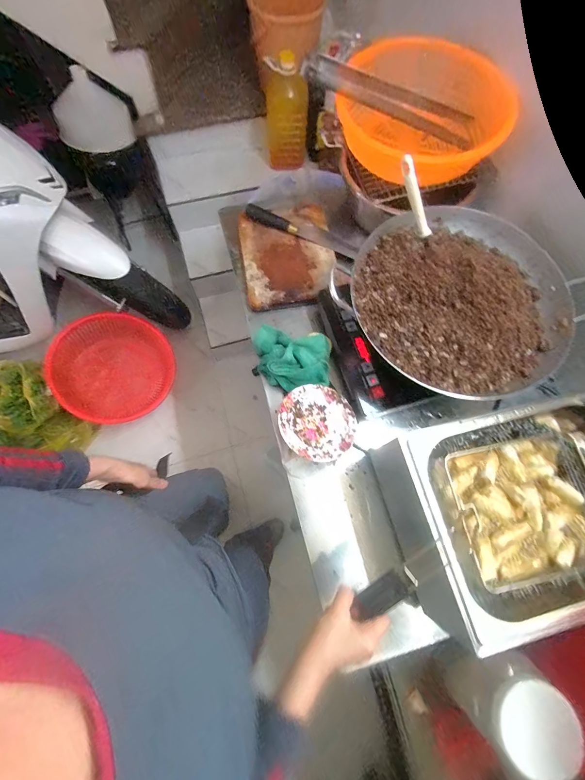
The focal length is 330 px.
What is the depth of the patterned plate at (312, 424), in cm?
62.6
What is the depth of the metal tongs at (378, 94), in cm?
64.4
